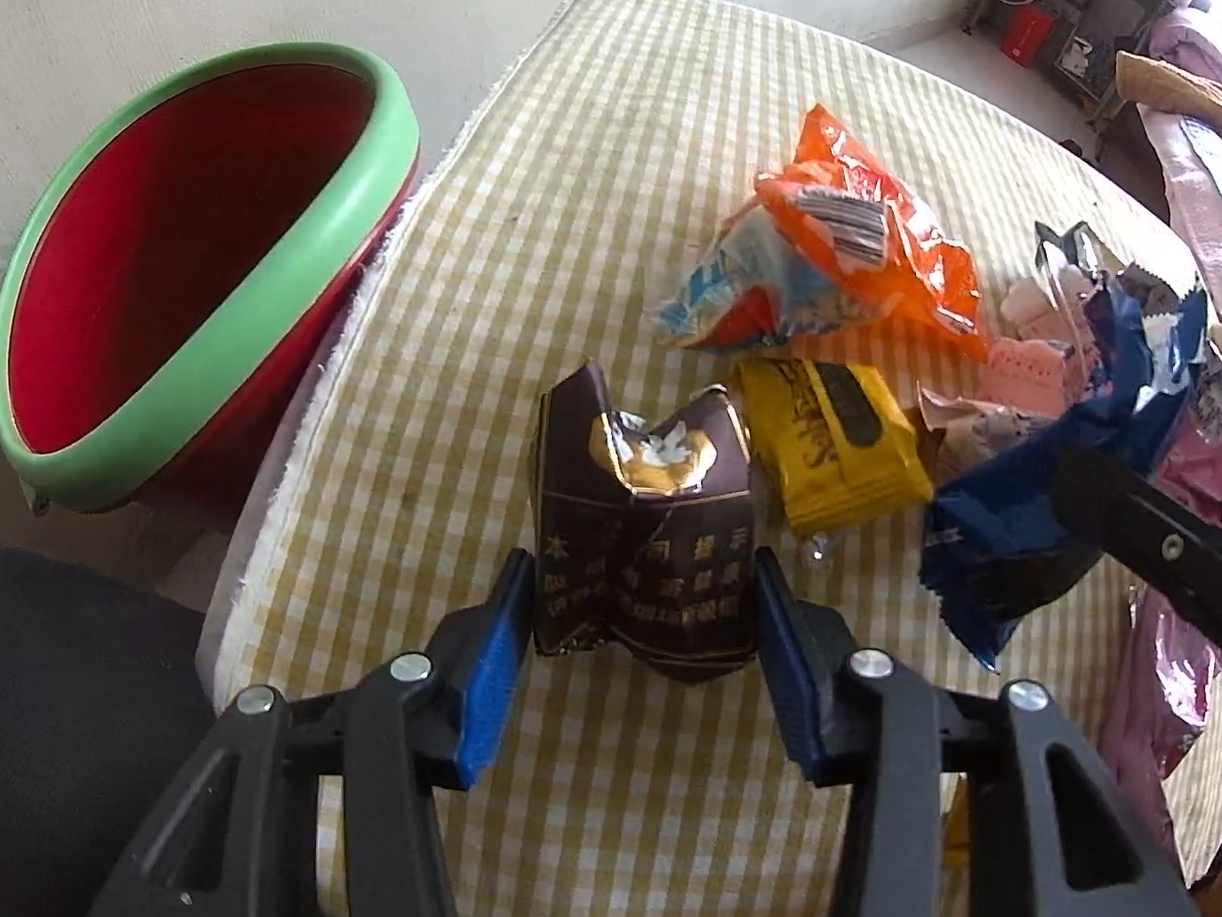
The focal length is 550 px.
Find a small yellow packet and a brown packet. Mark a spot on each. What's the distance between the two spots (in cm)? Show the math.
Small yellow packet: at (836, 441), depth: about 11.3 cm
Brown packet: at (644, 518), depth: about 9.0 cm
Gap across the image: about 4.3 cm
Depth gap = 11.3 - 9.0 = 2.3 cm
Straight-line distance = sqrt(gap across the image^2 + depth gap^2) = sqrt(4.3^2 + 2.3^2) = 4.9 cm
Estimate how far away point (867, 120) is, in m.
0.243
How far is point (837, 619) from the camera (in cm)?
9.0
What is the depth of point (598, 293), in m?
0.175
